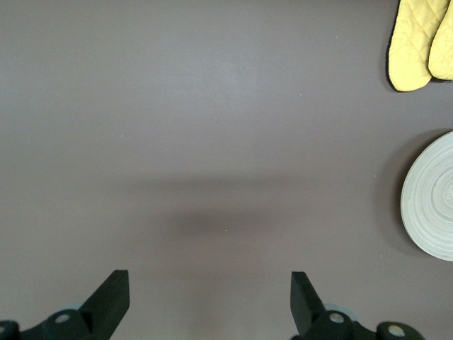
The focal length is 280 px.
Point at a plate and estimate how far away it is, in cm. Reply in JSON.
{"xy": [432, 198], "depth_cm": 57.7}
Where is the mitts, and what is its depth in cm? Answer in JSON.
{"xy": [417, 42], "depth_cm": 53.4}
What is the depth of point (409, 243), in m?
0.624
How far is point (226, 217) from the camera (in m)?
0.592
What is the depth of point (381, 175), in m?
0.591
